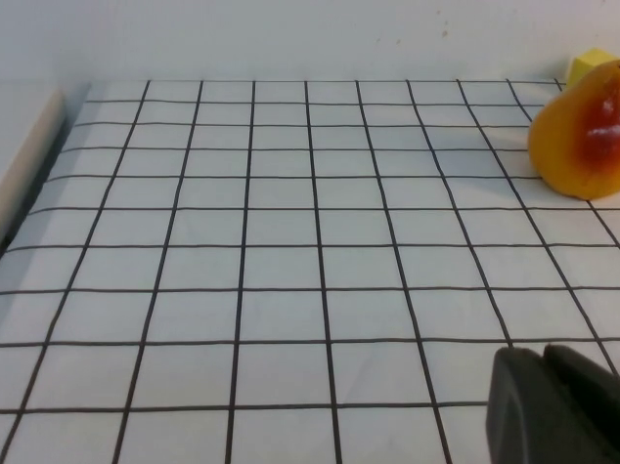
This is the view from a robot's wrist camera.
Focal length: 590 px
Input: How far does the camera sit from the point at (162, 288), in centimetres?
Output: Looks like 35.3 centimetres.
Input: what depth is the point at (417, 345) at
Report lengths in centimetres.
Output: Roughly 32.5 centimetres from the viewpoint.
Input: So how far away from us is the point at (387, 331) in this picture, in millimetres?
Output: Close to 332 millimetres.
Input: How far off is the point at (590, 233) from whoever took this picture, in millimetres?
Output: The depth is 409 millimetres.
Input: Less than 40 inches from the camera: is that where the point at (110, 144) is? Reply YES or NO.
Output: YES
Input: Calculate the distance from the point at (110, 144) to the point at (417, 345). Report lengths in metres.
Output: Approximately 0.298 metres.
